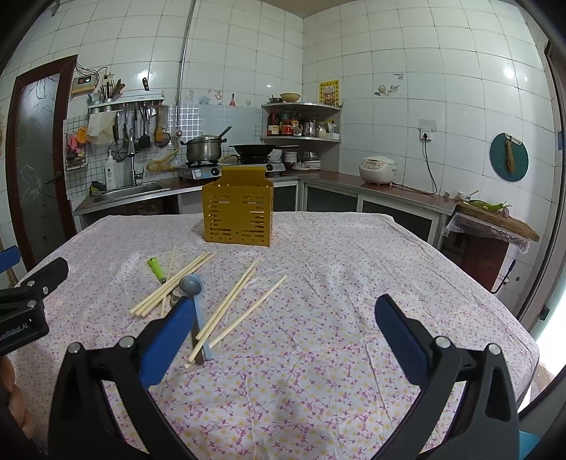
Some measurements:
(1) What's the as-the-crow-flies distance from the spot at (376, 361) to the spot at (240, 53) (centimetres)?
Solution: Best guess: 227.7 cm.
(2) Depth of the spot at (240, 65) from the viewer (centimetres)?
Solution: Around 153.9 cm.
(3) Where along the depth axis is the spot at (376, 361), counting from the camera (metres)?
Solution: 0.201 m, roughly.
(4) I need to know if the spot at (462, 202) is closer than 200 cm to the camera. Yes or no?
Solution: Yes.
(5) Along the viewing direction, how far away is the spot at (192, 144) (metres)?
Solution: Depth: 1.242 m.
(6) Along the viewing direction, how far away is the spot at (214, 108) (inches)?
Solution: Maybe 61.7 in.
